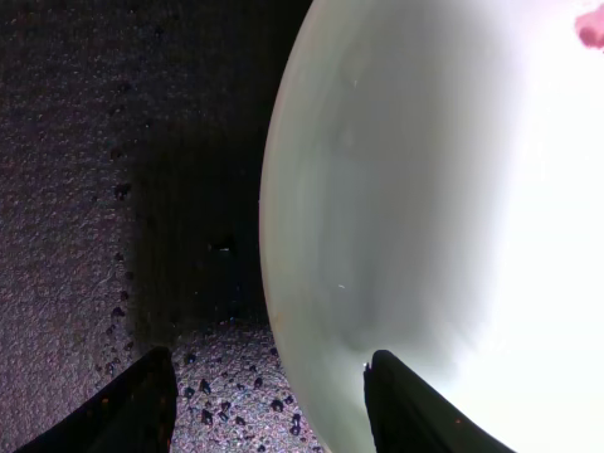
Distance from the claw tips to the round black tray at (18, 189) is estimated at 7.5 centimetres.
The separation between the fingertips and the mint plate at (469, 227) measures 6.3 centimetres.
